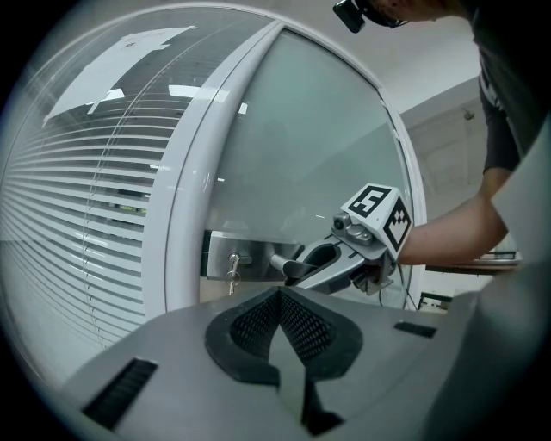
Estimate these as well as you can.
How far does the surface at column 188, row 247 sit from the surface at column 219, row 235? Round it.
0.05 metres

Give a pixel on a steel lock plate, and its distance along the optical axis in m. Not visible? Then just say unknown.
column 237, row 256, 0.18 metres

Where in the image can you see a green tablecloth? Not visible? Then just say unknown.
unknown

Find a key and give the pixel. Not visible? Then just say unknown.
column 230, row 277

